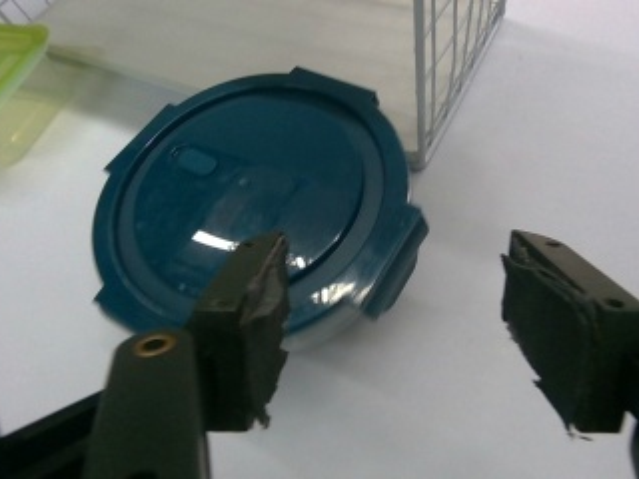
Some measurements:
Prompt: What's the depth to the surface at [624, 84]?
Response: Close to 26.5 centimeters.

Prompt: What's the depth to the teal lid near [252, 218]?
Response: Close to 19.4 centimeters.

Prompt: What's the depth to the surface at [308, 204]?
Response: Close to 19.1 centimeters.

